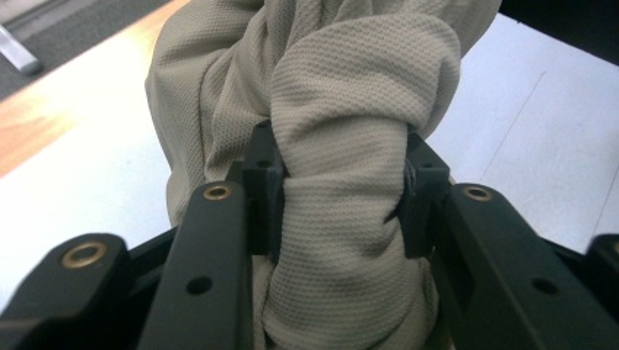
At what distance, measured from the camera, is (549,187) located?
26.7 centimetres

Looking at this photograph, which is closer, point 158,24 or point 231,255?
point 231,255

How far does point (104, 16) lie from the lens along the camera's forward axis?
136.8 cm

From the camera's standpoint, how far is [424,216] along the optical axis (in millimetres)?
86

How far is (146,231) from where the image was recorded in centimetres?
23.1

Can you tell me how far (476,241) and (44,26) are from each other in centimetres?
180.3

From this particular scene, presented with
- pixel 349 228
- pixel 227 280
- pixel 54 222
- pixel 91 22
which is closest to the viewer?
pixel 227 280

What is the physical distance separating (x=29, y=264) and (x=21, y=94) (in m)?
0.165

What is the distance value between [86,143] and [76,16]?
1.517 metres

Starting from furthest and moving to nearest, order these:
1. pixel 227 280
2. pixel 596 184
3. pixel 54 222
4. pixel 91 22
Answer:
1. pixel 91 22
2. pixel 596 184
3. pixel 54 222
4. pixel 227 280

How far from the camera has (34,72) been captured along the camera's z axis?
1.177 m

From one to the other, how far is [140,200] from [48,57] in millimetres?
1417

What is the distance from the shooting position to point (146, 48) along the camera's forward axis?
31.8 cm

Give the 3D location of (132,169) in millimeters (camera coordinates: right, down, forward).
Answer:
(-143, -4, 254)

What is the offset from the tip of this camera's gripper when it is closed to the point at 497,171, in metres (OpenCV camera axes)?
(0.157, 0.001, 0.164)

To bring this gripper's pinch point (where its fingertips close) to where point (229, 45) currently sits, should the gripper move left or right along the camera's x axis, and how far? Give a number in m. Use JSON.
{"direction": "left", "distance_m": 0.035}

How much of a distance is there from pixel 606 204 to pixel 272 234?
316mm

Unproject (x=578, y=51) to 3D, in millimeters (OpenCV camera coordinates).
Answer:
(296, -136, 346)

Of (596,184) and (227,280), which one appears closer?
(227,280)

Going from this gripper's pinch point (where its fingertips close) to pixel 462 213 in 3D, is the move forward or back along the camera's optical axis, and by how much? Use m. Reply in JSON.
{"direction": "back", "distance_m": 0.034}

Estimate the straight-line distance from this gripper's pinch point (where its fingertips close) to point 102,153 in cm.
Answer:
23.2

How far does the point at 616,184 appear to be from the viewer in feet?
0.894

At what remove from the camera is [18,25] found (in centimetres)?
130.3

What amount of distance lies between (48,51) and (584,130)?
5.477 ft

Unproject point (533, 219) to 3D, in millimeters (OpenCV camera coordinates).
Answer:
(180, 36, 253)

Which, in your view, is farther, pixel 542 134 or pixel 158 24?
pixel 158 24

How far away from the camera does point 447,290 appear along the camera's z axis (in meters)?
0.077
